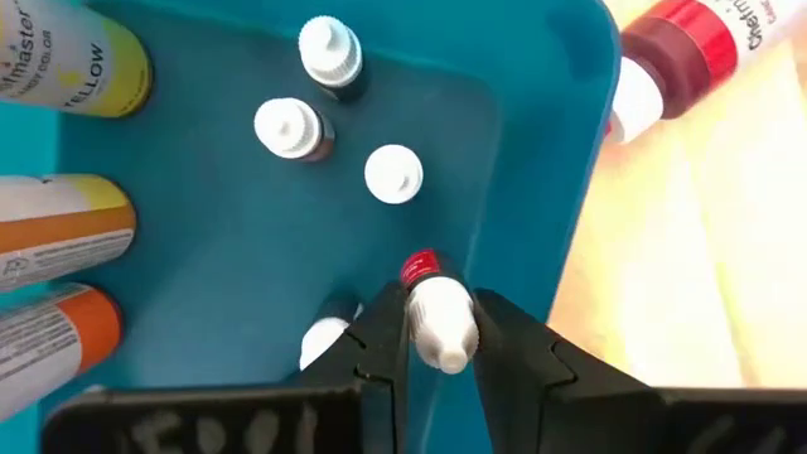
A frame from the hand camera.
Width-wise, the white cap @ (394, 169) comes in at 0.02 metres.
The distance of the small red bottle @ (694, 38) from the white cap @ (394, 169) is about 0.10 metres.
From where the picture was taken, the small red bottle @ (694, 38) is about 0.12 metres away.
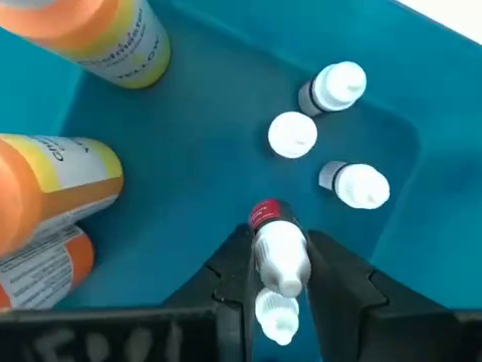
The distance of the white cap @ (292, 129) from the small white-tipped bottle @ (334, 89) is about 0.02 metres.
From where the picture was taken, the small white-tipped bottle @ (334, 89) is about 0.12 metres away.
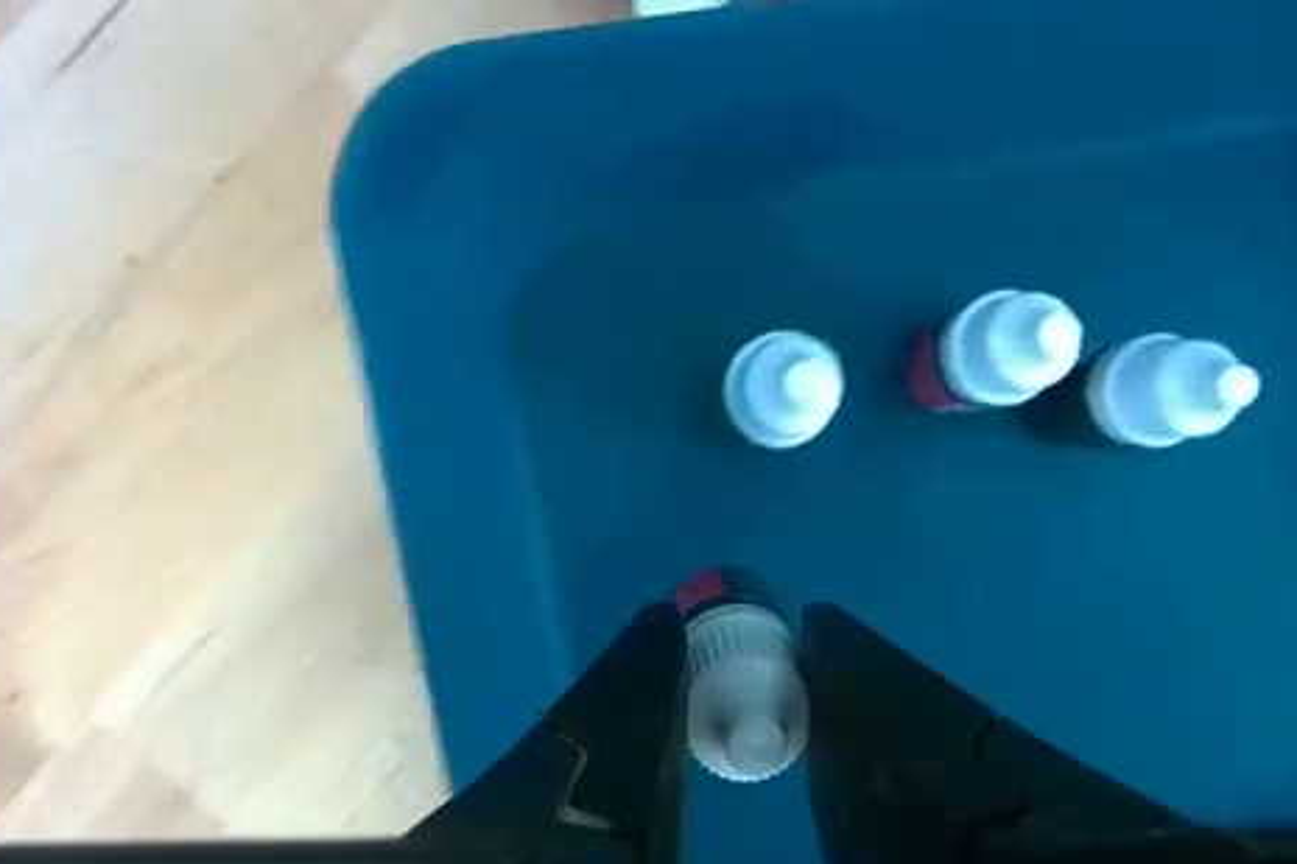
The distance of the blue tray @ (1256, 610) from the white cap @ (784, 373) is about 0.12 metres.
From where the picture was taken, the small white-capped bottle @ (1002, 350) is about 0.13 metres away.
